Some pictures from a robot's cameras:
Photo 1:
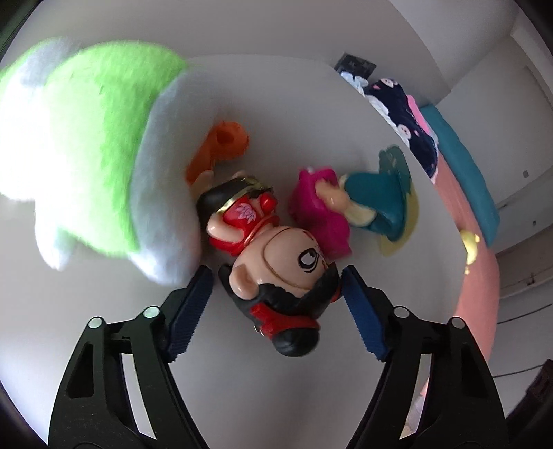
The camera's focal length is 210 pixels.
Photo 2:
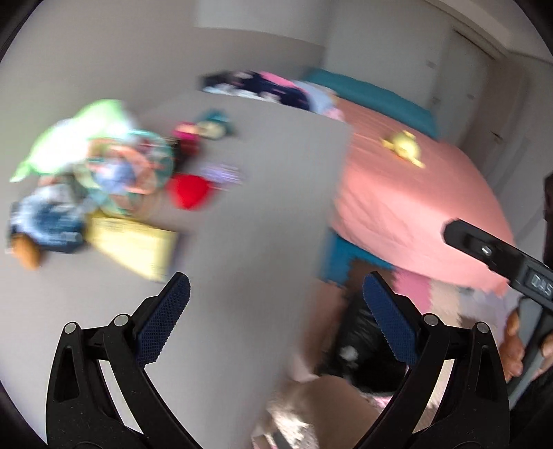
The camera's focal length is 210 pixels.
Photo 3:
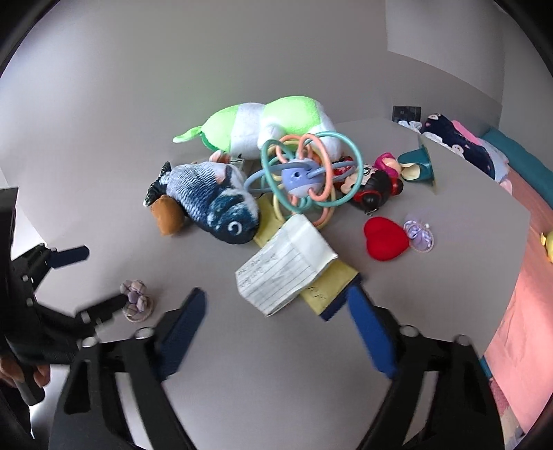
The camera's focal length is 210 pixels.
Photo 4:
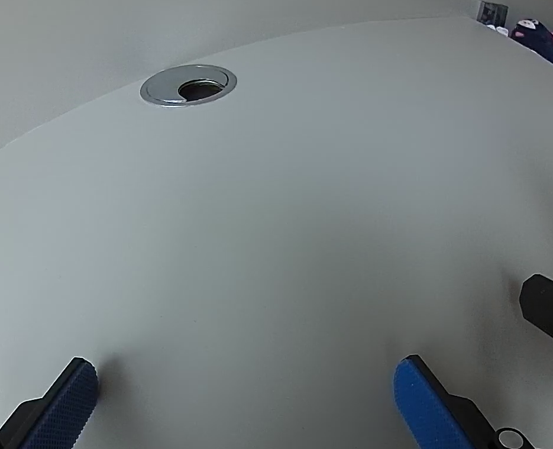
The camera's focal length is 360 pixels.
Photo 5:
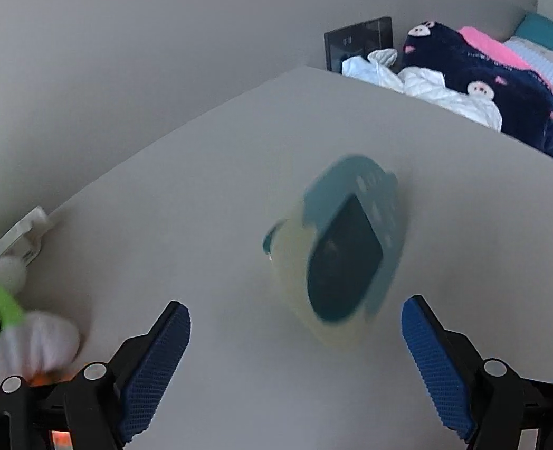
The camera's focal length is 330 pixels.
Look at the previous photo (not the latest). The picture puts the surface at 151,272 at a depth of fourteen centimetres.
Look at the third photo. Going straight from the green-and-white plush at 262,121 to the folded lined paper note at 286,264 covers eighteen centimetres.
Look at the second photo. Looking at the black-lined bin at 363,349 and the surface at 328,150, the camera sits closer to the surface at 328,150.
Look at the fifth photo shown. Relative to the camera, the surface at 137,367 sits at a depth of eight centimetres.
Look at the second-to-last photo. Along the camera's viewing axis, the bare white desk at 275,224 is sixteen centimetres out.
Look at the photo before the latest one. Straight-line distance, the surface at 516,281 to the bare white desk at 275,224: twelve centimetres.
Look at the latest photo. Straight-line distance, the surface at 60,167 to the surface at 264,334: twenty-six centimetres.
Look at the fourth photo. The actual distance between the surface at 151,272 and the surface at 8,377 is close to seven centimetres.
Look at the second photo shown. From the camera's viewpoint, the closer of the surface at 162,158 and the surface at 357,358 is the surface at 162,158.
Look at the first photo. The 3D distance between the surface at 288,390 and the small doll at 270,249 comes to ten centimetres.
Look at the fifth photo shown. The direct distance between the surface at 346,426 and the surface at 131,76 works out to thirty-three centimetres.
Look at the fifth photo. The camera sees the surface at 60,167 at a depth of twenty-seven centimetres.
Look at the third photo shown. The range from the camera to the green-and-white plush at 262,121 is twenty-four centimetres.
